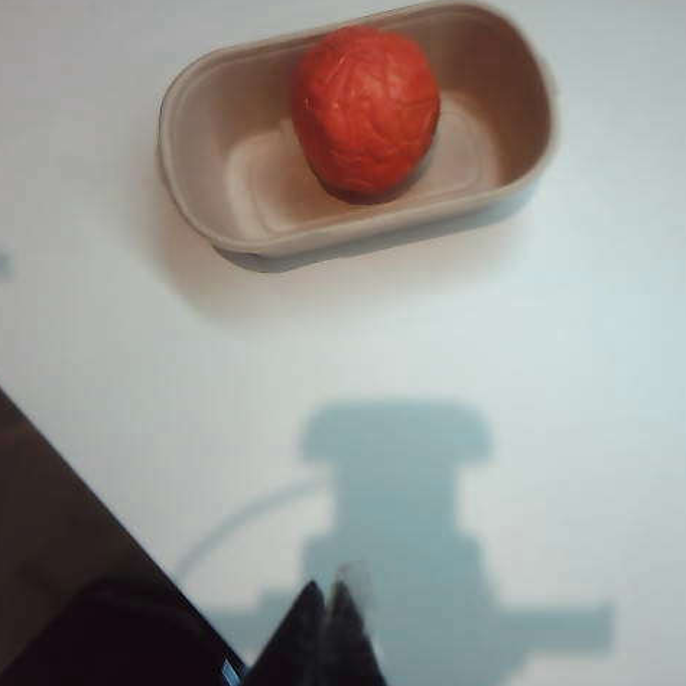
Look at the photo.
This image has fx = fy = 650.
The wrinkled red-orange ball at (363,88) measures 0.070 meters across.
